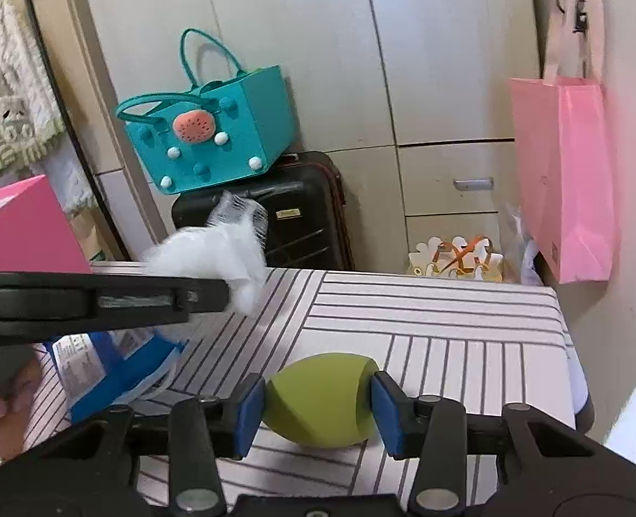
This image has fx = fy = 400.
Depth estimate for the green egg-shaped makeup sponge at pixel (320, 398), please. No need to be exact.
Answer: Roughly 13 cm
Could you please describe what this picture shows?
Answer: A black and blue gripper holds a green, rounded object over a striped tabletop, with another dark gripper holding white wispy material at the left, and bags, a suitcase and pale cabinets behind.
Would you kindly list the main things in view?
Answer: Green sponge-like object, gripper jaws, white wispy material, blue and white packet, striped tabletop, teal bag, black suitcase, pink bag, cabinets
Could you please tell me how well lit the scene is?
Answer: Well lit and fairly bright
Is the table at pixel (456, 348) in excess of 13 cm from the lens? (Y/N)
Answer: Y
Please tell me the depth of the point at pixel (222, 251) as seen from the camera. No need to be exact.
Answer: Roughly 22 cm
